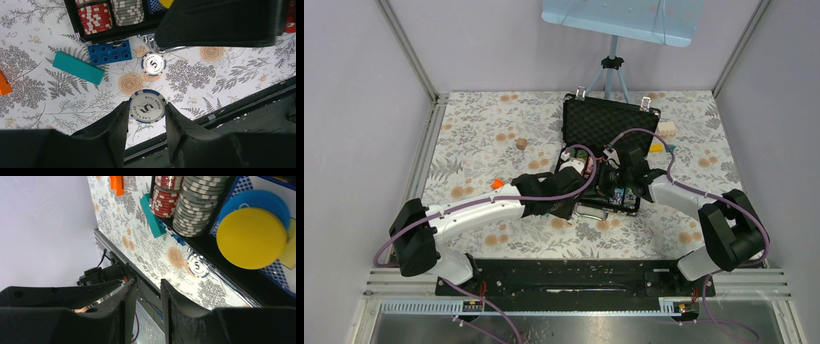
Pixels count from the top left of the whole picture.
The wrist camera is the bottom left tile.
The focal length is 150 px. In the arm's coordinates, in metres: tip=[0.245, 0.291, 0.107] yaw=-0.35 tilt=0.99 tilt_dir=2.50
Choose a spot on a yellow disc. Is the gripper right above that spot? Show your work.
Yellow disc: at (251, 238)
Spot straight below the gripper: (196, 257)
Offset right in the image ≈ 0.050 m
Offset up in the image ≈ 0.048 m
Image right, in the arm's axes = (cos(yaw), sin(yaw)) = (cos(-0.35), sin(-0.35)) = (0.939, -0.343)
Image up, in the arm's axes = (-sin(yaw), cos(yaw)) = (0.343, 0.939)
Move = offset right · image right + offset up · image up = 0.050 · (0.939, -0.343) + 0.048 · (0.343, 0.939) = (0.063, 0.028) m
Goal = tip + move = (0.245, 0.291) + (0.063, 0.028) = (0.308, 0.319) m
Distance to move = √(0.063² + 0.028²) = 0.069 m
Lined up (within 0.02 m)? 0.069 ≥ 0.02, so no
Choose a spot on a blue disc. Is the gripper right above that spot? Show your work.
Blue disc: at (256, 202)
Spot straight below the gripper: (196, 257)
Offset right in the image ≈ 0.042 m
Offset up in the image ≈ 0.073 m
Image right, in the arm's axes = (cos(yaw), sin(yaw)) = (cos(-0.35), sin(-0.35)) = (0.939, -0.343)
Image up, in the arm's axes = (-sin(yaw), cos(yaw)) = (0.343, 0.939)
Move = offset right · image right + offset up · image up = 0.042 · (0.939, -0.343) + 0.073 · (0.343, 0.939) = (0.064, 0.054) m
Goal = tip + move = (0.245, 0.291) + (0.064, 0.054) = (0.309, 0.345) m
Distance to move = √(0.064² + 0.054²) = 0.084 m
Lined up (within 0.02 m)? 0.084 ≥ 0.02, so no
